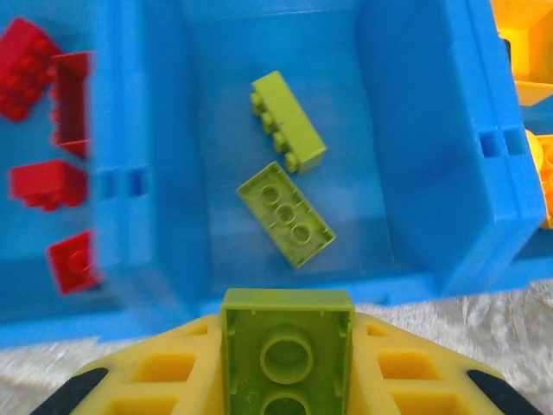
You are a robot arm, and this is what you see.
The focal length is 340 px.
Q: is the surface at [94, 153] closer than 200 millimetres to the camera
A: yes
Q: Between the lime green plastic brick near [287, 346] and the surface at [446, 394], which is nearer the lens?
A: the surface at [446, 394]
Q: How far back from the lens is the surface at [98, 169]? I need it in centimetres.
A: 12.9 centimetres
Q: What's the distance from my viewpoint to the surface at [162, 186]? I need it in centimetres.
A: 14.3 centimetres
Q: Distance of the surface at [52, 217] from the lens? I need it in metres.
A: 0.234 metres
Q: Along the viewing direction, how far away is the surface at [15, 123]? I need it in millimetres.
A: 243 millimetres
